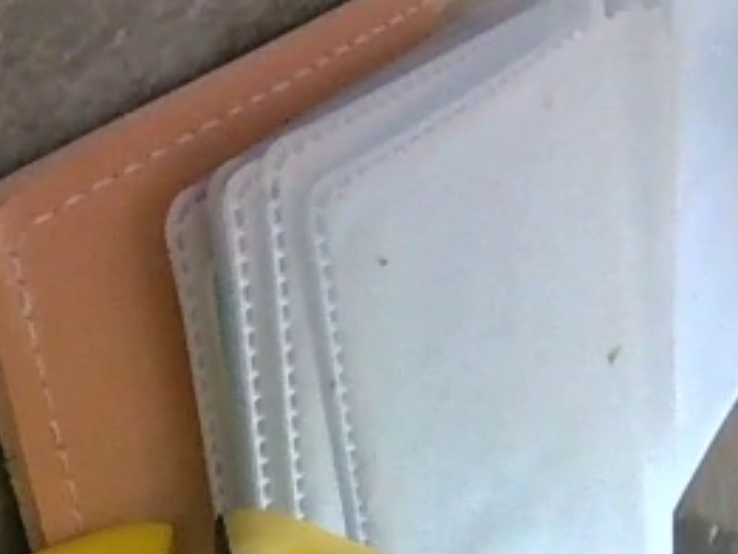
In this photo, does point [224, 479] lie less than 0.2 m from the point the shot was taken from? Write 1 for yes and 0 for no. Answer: 1
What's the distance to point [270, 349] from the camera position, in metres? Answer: 0.090 m
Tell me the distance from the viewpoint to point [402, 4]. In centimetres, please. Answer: 10.9 cm
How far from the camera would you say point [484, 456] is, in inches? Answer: 4.8 in
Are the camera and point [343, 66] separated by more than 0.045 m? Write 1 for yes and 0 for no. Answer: 1
